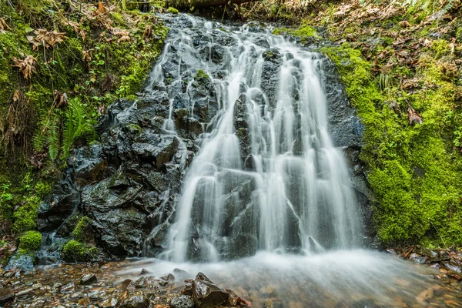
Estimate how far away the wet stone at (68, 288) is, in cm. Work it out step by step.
Opposite edges: (60, 292), (75, 285)
Actual span ≈ 20.2 cm
Span in the image = sqrt((75 - 60)^2 + (292 - 285)^2) = 17 px
Focal length ≈ 240 px
Distance = focal length * actual span / span in the image = 240 * 20.2 / 17 = 285.2 cm
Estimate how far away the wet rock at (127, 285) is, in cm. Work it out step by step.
Opposite edges: (117, 286), (134, 282)
Actual span ≈ 23.1 cm
Span in the image = sqrt((134 - 117)^2 + (286 - 282)^2) = 17 px
Distance = focal length * actual span / span in the image = 240 * 23.1 / 17 = 326.1 cm
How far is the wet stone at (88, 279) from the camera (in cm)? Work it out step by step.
Opposite edges: (79, 283), (96, 277)
Actual span ≈ 24.0 cm
Span in the image = sqrt((96 - 79)^2 + (283 - 277)^2) = 18 px
Distance = focal length * actual span / span in the image = 240 * 24.0 / 18 = 320.0 cm
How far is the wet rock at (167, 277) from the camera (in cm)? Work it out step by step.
Opposite edges: (160, 277), (174, 276)
Actual span ≈ 20.5 cm
Span in the image = sqrt((174 - 160)^2 + (277 - 276)^2) = 14 px
Distance = focal length * actual span / span in the image = 240 * 20.5 / 14 = 351.4 cm
